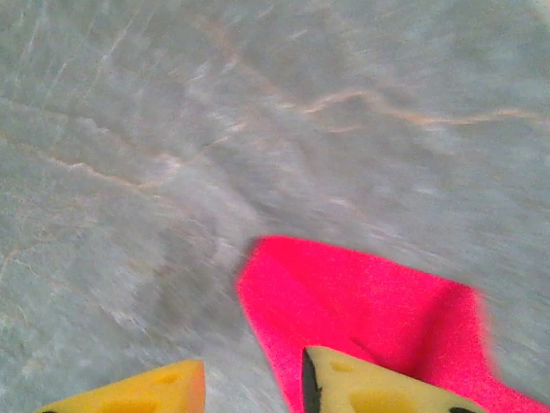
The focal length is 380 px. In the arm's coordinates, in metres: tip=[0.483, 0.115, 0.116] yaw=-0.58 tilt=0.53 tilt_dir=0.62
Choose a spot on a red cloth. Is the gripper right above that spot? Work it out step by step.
Red cloth: pixel (404, 319)
Spot straight below the gripper: (213, 303)
Offset right in the picture: about 0.106 m
Offset up in the picture: about -0.014 m
Picture right, in the arm's axes = (cos(yaw), sin(yaw)) = (cos(-0.58), sin(-0.58)) = (0.836, -0.548)
Picture up, in the arm's axes = (-sin(yaw), cos(yaw)) = (0.548, 0.836)
Move = offset right * picture right + offset up * picture up = 0.106 * (0.836, -0.548) + (-0.014) * (0.548, 0.836) = (0.081, -0.070) m
Goal = tip + move = (0.483, 0.115) + (0.081, -0.070) = (0.564, 0.045) m
Length of the move = sqrt(0.081^2 + (-0.070)^2) = 0.107 m
Lined up (within 0.02 m)? 0.107 >= 0.02, so no
